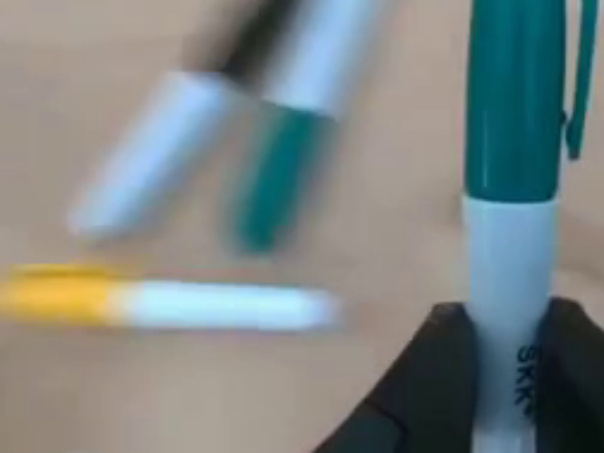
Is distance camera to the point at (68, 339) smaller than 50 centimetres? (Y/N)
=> Y
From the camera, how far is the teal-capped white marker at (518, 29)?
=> ~8.8 centimetres
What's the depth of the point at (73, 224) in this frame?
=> ~22.9 centimetres
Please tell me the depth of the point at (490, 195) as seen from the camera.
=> ~9.5 centimetres
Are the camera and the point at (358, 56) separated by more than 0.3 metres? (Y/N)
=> N
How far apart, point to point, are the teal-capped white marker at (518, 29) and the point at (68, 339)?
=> ~17.1 centimetres
